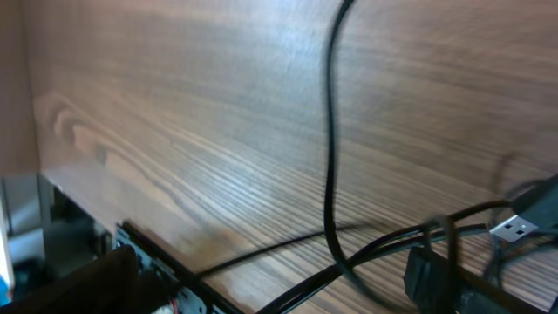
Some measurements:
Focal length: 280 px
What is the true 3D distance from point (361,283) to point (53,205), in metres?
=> Around 2.616 m, point to point.
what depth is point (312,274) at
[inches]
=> Its depth is about 12.1 in.
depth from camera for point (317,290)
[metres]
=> Its depth is about 0.308 m.
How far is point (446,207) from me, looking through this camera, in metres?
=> Point (446,207) sits about 0.222 m away.
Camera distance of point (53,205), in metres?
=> Close to 2.159 m.
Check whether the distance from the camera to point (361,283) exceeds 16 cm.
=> Yes.
